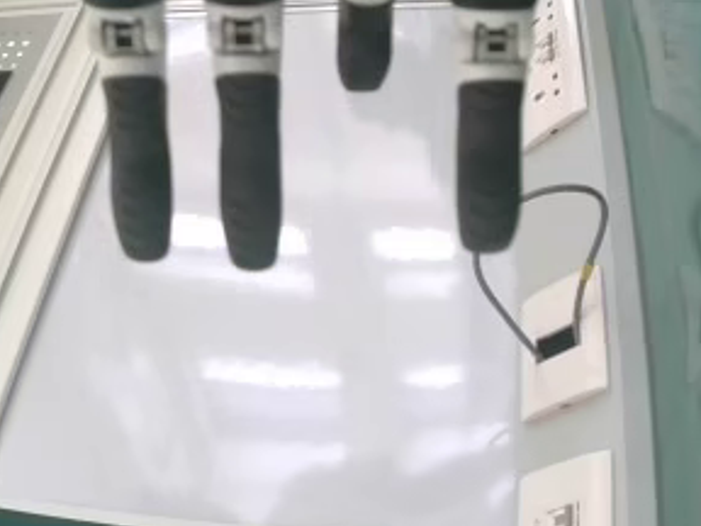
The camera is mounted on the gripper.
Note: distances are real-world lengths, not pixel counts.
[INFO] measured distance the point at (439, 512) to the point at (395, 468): 5.6 centimetres.
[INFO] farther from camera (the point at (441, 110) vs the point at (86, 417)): The point at (441, 110).
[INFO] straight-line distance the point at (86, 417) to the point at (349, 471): 25.6 centimetres.
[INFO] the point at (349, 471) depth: 75.0 centimetres.
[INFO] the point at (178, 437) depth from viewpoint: 79.3 centimetres.
